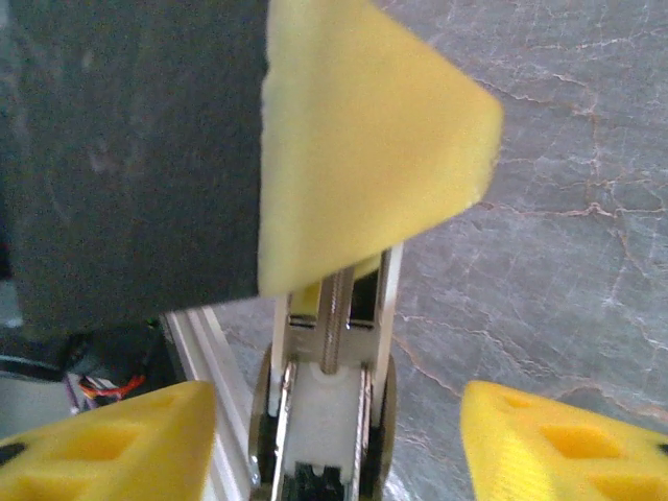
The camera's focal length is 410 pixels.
Question: Is the surface at (464, 291) less than 0.5 metres from the camera?
Answer: Yes.

Question: Check the photo: how much farther is the surface at (15, 361) than the surface at (283, 150)? Roughly is fine.
Answer: Around 0.24 metres.

Question: How far is the surface at (37, 84) from where the picture was taken? Roughly is fine.
Answer: Around 0.04 metres.

Question: How much is the distance from the surface at (457, 424) to the surface at (134, 426)? Roughly is fine.
Answer: Around 0.19 metres.

Question: Estimate the camera's range to the surface at (285, 340). Roughly is fine.
Answer: Around 0.08 metres.

Question: I'd like to know the distance between the surface at (285, 340) and the surface at (37, 84). Roughly is fine.
Answer: Around 0.06 metres.

Question: What's the depth to the surface at (134, 426)? Roughly is fine.
Answer: Around 0.07 metres.

Question: How far does the surface at (457, 424) lie from the point of view of this shot? Roughly is fine.
Answer: Around 0.21 metres.

